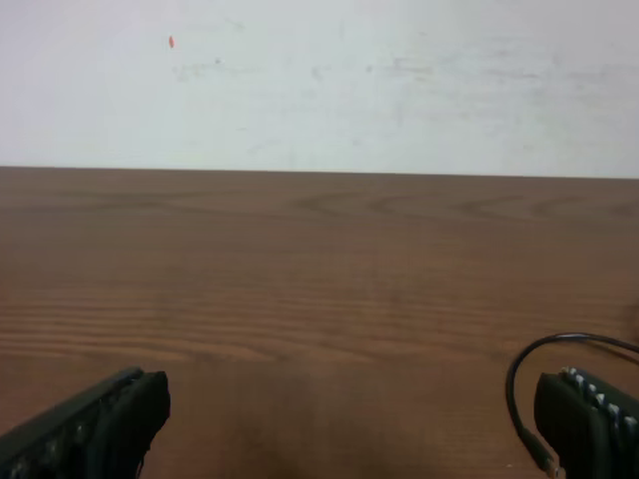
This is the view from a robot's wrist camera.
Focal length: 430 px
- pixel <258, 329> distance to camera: 35 cm
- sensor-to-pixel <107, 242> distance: 47 cm
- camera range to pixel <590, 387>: 8 cm
